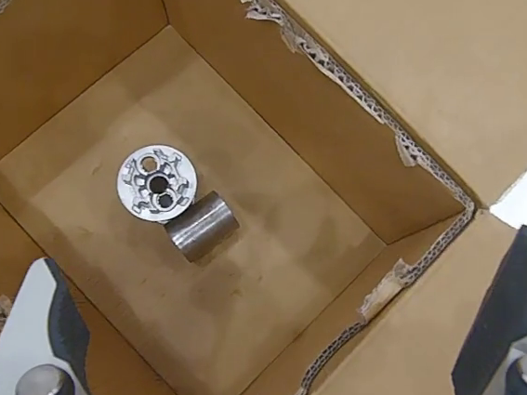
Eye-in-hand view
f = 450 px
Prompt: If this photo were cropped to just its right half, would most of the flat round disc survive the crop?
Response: no

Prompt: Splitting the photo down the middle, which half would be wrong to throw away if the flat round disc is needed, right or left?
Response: left

